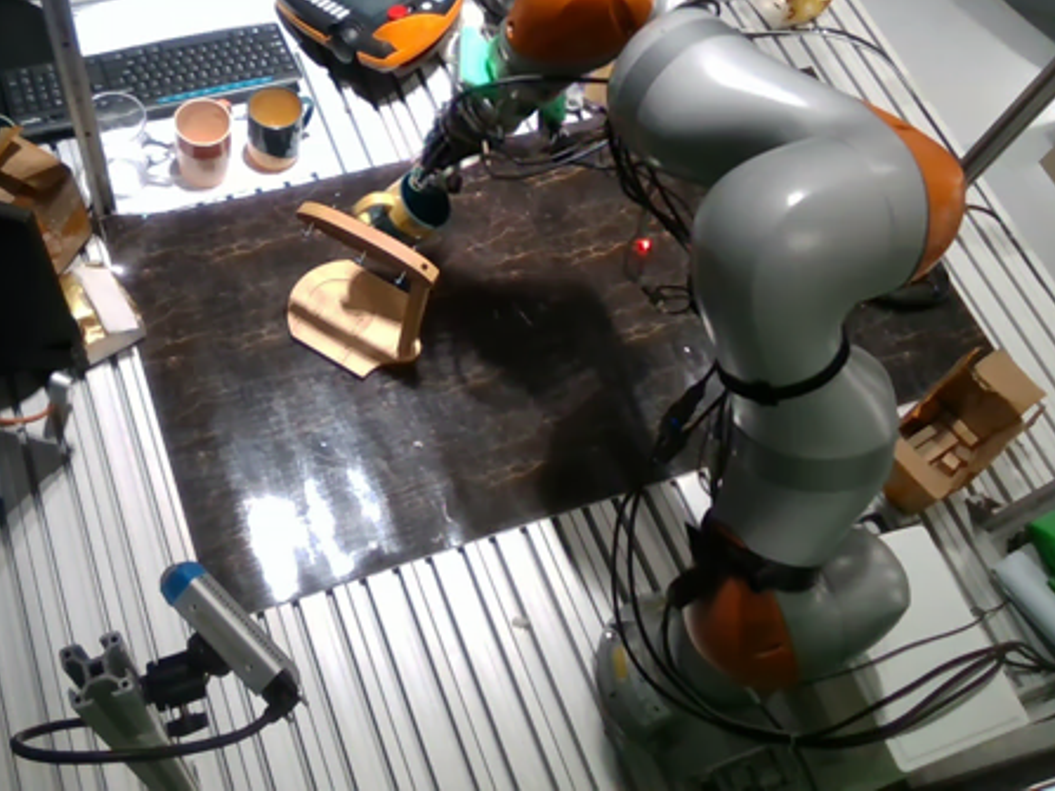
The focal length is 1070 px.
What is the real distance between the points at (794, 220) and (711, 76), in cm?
18.8
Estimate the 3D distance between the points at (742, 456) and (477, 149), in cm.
52.4
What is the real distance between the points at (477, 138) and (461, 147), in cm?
2.7
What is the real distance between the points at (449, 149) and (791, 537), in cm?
62.7
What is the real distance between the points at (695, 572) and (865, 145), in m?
0.402
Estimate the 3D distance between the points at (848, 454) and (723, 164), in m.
0.264
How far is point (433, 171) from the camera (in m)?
1.346
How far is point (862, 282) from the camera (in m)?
0.796
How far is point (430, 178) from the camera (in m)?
1.325
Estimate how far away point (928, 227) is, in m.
0.793
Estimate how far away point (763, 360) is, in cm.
83.1
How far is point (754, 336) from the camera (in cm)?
81.7
